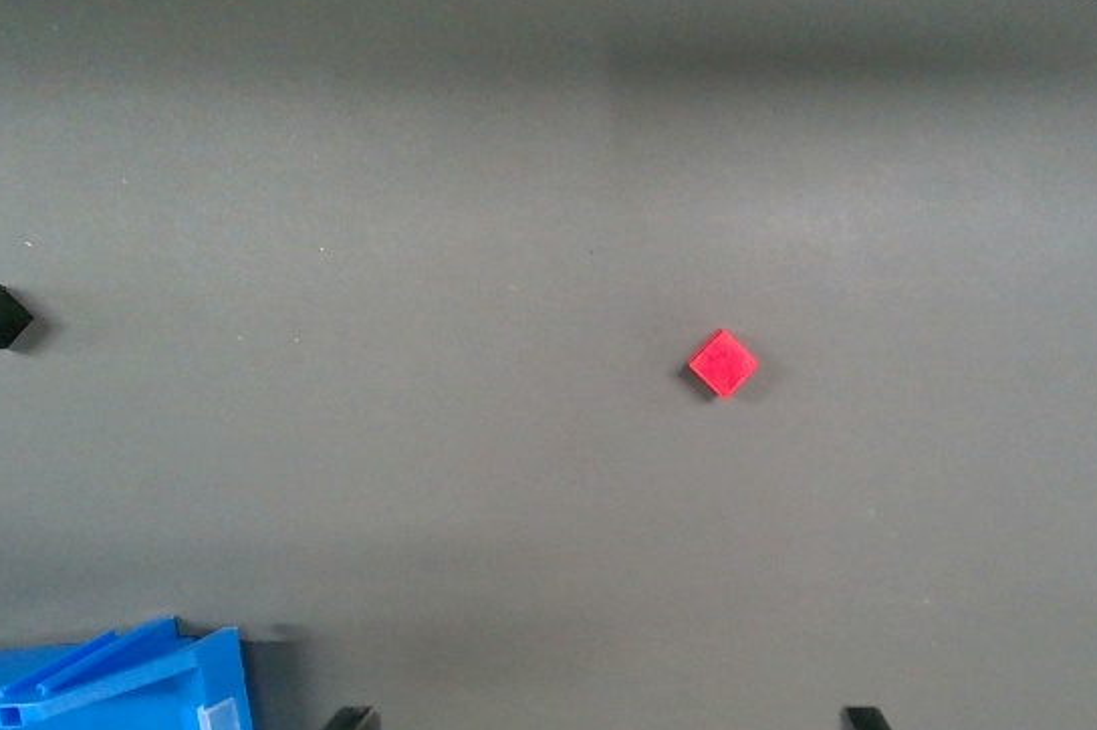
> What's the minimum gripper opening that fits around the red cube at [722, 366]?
Close to 39 millimetres.
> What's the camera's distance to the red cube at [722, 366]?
The camera is 565 millimetres from the red cube at [722, 366].
